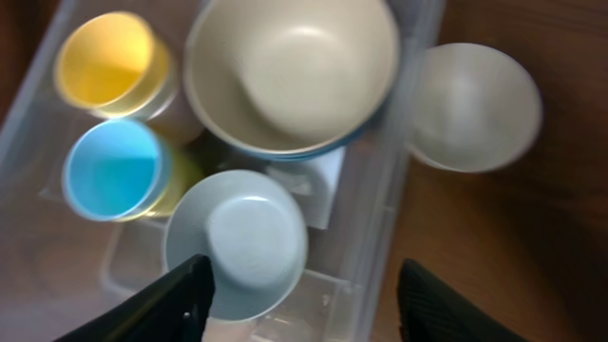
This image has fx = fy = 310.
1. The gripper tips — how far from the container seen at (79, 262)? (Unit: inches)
13.7
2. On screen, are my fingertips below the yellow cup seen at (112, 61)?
yes
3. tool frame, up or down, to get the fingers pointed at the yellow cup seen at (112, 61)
up
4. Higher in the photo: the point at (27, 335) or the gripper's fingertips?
the gripper's fingertips
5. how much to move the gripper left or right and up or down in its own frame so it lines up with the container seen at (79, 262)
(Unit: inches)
9.6 to the left, then 6.3 down
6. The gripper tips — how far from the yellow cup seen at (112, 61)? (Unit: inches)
9.5
